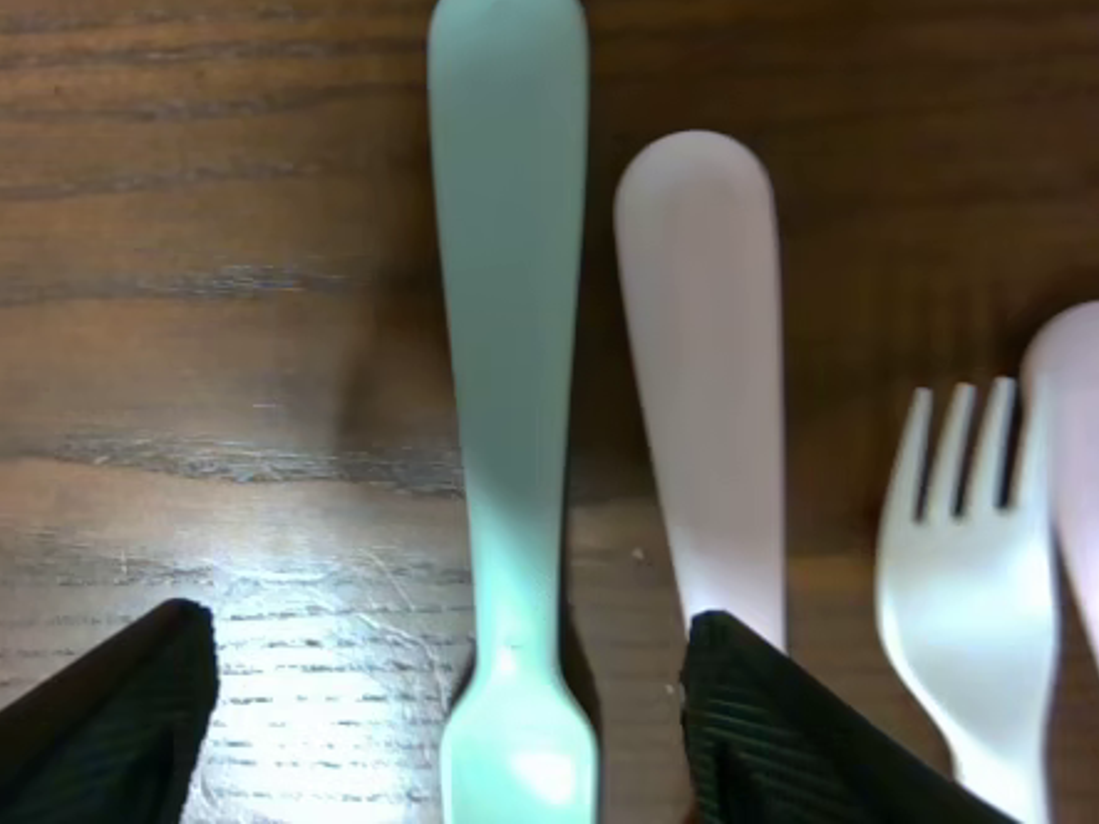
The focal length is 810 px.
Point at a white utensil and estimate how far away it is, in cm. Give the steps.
Location: (966, 589)
Edge pixels: (876, 601), (1055, 601)
Span in the image = 1055 - 876 = 179 px
Physical span ~ 2.6 cm
Depth = focal length * physical span / span in the image = 810 * 2.6 / 179 = 11.8 cm
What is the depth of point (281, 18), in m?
0.120
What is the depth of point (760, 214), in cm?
12.0
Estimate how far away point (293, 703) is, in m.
0.136
